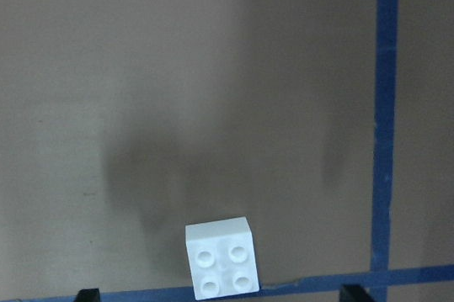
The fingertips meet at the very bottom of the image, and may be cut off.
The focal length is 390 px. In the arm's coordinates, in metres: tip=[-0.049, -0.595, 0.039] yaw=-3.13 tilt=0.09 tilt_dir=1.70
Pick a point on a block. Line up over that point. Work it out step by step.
Block: pixel (219, 246)
Where the gripper would land: (212, 264)
Error right in the picture ≈ 0.003 m
Error up in the picture ≈ 0.008 m
Picture right, in the arm's axes = (cos(yaw), sin(yaw)) = (cos(-3.13), sin(-3.13)) = (-1.000, -0.012)
Picture up, in the arm's axes = (-sin(yaw), cos(yaw)) = (0.012, -1.000)
Move = error right × picture right + error up × picture up = 0.003 × (-1.000, -0.012) + 0.008 × (0.012, -1.000) = (-0.003, -0.008) m
Goal = tip + move = (-0.049, -0.595) + (-0.003, -0.008) = (-0.052, -0.603) m
Length of the move = √((-0.003)² + (-0.008)²) = 0.009 m
Already lined up (within 0.02 m)? 0.009 < 0.02, so yes
